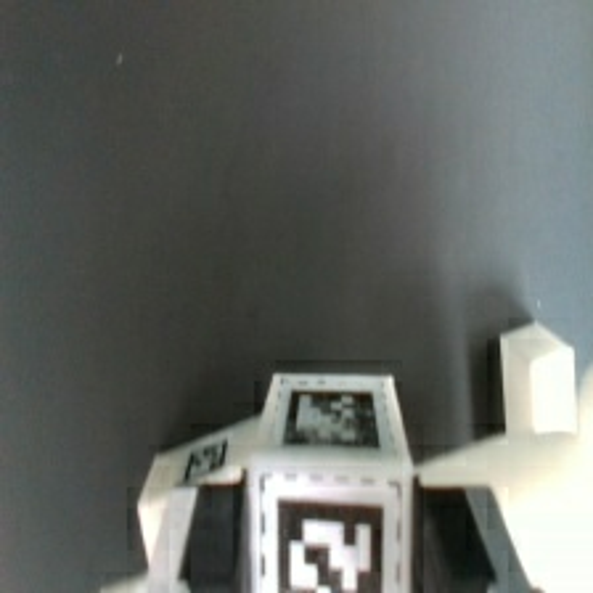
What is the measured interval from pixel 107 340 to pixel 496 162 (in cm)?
20.7

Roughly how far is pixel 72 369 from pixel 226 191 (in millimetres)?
95

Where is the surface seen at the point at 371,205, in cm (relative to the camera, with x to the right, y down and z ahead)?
(3.7, -2.5, 21.5)

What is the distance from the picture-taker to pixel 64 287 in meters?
0.212

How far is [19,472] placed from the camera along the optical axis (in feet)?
0.727

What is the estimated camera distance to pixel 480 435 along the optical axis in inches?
9.14

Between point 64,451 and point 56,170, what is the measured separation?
0.271 feet

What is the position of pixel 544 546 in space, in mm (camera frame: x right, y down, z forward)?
(82, 48, 141)

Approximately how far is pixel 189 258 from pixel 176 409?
46 mm

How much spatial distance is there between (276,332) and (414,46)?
0.107 meters

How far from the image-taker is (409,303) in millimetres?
222

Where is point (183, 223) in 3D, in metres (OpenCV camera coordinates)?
(-0.059, -0.019, 0.212)

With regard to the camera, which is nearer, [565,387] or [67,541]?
[565,387]

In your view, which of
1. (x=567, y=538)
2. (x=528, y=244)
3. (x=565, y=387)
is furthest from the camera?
(x=528, y=244)

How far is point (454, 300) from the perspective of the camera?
223 millimetres

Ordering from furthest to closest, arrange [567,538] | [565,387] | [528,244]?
[528,244], [565,387], [567,538]

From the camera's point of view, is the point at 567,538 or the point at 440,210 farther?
the point at 440,210

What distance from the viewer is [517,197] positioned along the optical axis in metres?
0.218

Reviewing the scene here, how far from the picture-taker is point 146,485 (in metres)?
0.197

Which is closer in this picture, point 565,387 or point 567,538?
point 567,538

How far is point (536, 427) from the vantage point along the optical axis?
0.201m

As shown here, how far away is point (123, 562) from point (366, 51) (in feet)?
0.657

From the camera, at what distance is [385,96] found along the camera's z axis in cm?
20.9
